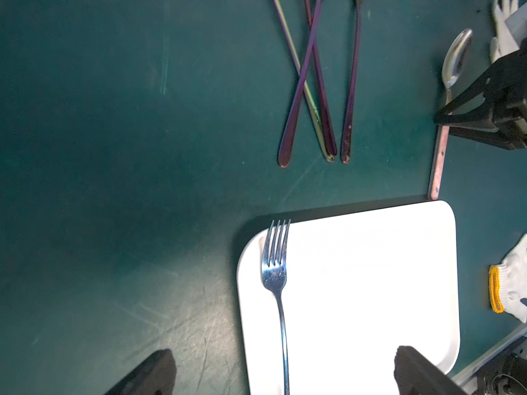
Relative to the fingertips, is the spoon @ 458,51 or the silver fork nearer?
The silver fork.
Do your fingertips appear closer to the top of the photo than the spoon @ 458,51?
No.
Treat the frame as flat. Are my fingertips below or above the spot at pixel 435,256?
Below.
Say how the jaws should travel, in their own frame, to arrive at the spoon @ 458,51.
21.6 cm to the right, 12.4 cm up and 27.6 cm forward.
